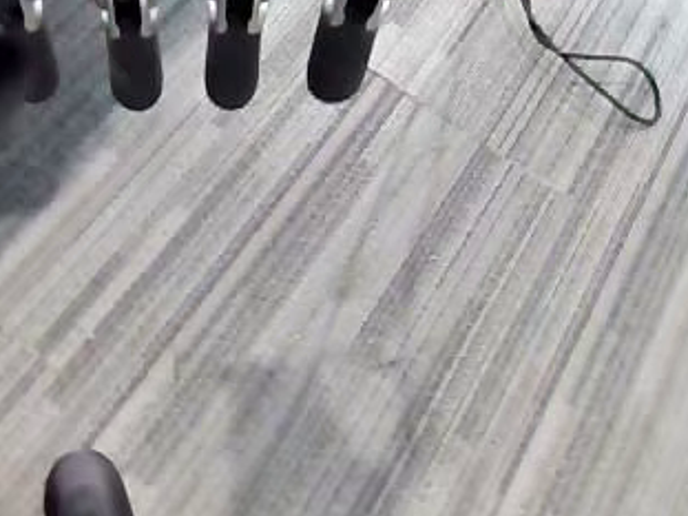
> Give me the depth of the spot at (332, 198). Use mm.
711 millimetres
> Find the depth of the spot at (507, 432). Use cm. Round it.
68 centimetres
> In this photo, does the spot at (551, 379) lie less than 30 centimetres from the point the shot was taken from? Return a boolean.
False
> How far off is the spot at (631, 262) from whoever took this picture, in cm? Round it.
79 centimetres
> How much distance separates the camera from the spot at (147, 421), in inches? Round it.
23 inches
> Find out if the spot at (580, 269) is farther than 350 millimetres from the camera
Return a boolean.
True
